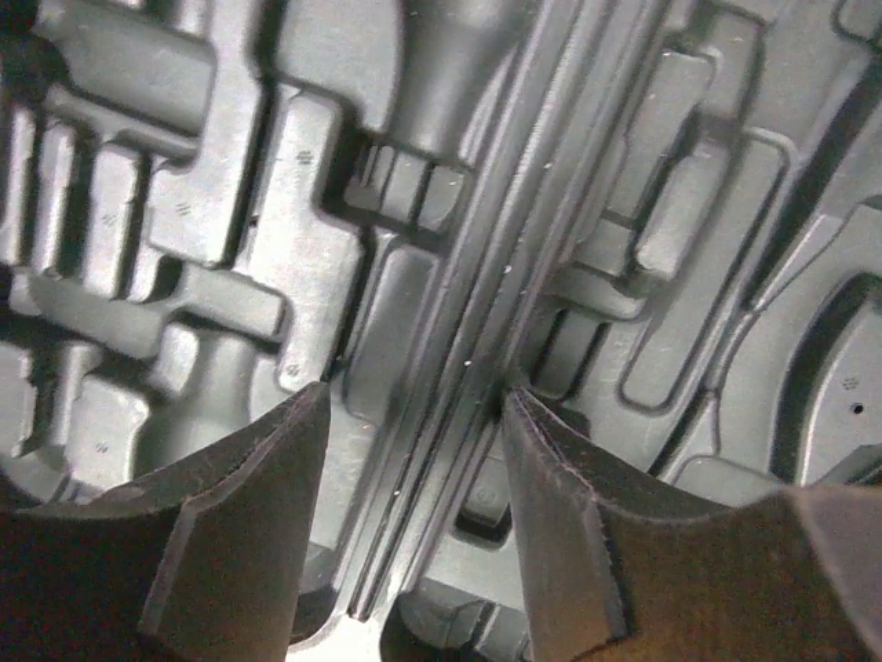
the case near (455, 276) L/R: right
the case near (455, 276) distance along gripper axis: 1.6 centimetres
